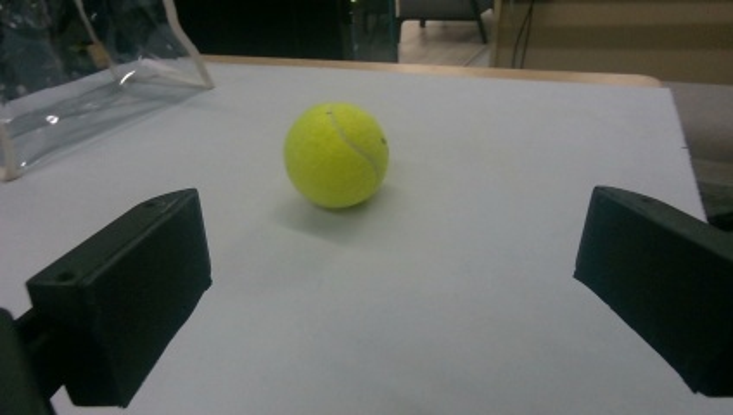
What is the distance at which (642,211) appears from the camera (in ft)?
0.236

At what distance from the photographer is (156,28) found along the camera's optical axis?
50.1cm

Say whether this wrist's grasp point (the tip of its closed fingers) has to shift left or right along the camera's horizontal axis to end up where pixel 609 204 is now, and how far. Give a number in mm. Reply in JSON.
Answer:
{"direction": "right", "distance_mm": 42}

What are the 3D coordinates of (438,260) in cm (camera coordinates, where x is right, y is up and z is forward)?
(3.9, -2.8, 20.1)

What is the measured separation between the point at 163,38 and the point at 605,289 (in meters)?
0.594

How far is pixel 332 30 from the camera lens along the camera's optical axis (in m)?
1.643

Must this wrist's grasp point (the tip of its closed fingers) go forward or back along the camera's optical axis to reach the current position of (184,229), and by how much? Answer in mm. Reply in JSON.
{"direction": "back", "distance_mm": 34}

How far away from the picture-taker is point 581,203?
8.79 inches

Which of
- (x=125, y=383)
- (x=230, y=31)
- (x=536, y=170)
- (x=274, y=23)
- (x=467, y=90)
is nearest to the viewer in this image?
(x=125, y=383)

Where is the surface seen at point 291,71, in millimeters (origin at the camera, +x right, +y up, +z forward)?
(-104, 189, 525)

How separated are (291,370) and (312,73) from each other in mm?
427

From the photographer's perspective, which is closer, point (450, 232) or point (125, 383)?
point (125, 383)

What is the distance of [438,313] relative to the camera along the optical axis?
0.173 m

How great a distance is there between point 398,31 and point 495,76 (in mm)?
2016

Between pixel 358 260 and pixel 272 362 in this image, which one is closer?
pixel 272 362

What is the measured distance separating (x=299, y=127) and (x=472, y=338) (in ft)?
0.473

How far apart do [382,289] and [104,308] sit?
142 mm

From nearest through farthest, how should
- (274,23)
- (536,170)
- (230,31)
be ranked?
1. (536,170)
2. (230,31)
3. (274,23)

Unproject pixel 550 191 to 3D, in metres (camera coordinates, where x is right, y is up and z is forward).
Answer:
(0.117, 0.010, 0.237)

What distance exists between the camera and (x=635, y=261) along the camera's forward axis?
7.4 centimetres

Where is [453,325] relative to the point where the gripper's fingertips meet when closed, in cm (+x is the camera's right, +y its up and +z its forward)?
(3.0, -4.6, 5.5)

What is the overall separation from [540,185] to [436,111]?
0.480 feet

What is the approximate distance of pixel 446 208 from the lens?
0.775 ft

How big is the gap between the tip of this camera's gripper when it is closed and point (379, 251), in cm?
10.0

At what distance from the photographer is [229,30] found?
46.95 inches

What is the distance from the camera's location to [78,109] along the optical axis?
48.2 centimetres

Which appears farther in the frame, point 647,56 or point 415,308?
point 647,56
